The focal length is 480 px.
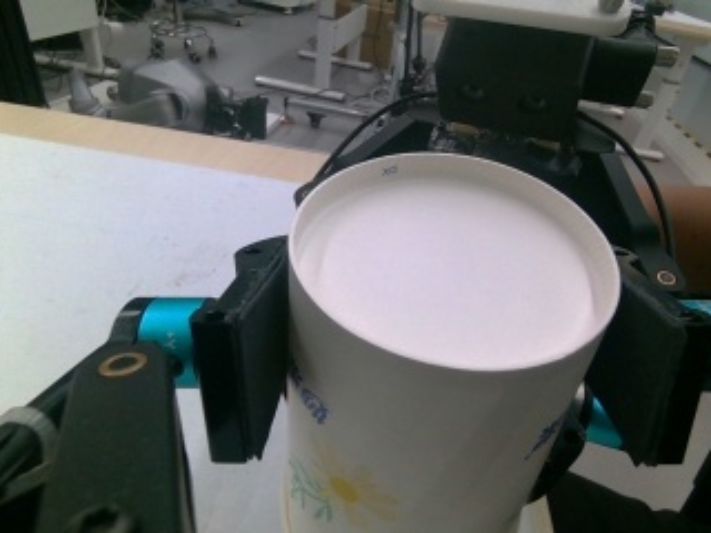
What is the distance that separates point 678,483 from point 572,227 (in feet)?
3.575

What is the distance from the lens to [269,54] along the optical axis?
3149 millimetres

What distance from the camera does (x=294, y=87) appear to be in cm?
257.9

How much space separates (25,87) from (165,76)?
2.231ft

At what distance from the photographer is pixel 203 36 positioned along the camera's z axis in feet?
10.003

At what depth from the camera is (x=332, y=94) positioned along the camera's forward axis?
8.405ft

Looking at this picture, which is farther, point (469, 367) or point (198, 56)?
point (198, 56)

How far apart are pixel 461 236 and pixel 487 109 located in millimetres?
70

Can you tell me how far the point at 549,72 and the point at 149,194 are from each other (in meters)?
0.361

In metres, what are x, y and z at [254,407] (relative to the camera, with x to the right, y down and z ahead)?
(-0.016, 0.023, 0.081)

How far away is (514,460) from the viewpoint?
81 millimetres

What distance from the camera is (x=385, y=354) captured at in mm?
69

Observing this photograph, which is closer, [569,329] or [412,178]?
[569,329]

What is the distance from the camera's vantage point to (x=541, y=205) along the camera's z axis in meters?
0.097

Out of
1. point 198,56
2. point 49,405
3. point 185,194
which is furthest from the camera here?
point 198,56

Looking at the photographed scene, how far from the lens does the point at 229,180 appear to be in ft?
1.463

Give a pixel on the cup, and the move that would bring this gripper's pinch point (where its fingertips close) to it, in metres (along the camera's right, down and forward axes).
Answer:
(449,334), offset (-0.002, 0.003, -0.038)

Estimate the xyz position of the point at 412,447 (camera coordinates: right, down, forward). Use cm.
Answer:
(0.9, 2.9, 7.7)
